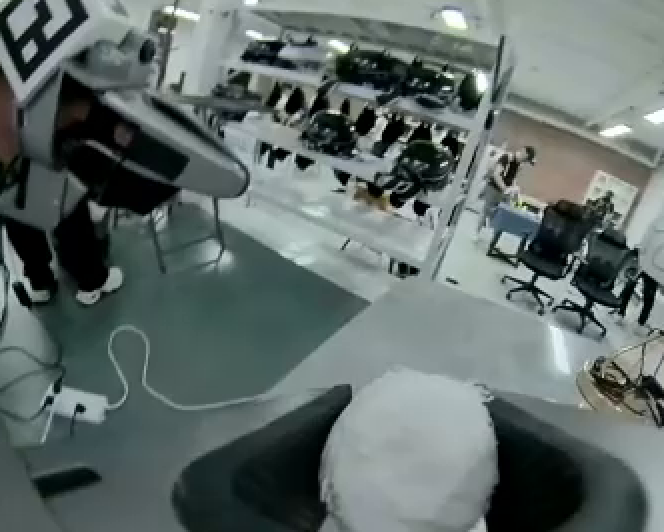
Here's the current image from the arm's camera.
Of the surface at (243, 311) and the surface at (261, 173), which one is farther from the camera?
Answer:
surface at (261, 173)
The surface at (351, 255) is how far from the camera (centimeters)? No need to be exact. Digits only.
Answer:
261
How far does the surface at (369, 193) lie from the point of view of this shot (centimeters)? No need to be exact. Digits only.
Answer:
230
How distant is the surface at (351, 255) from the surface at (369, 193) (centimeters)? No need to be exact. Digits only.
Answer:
57
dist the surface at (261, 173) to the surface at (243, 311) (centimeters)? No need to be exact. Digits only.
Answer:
137
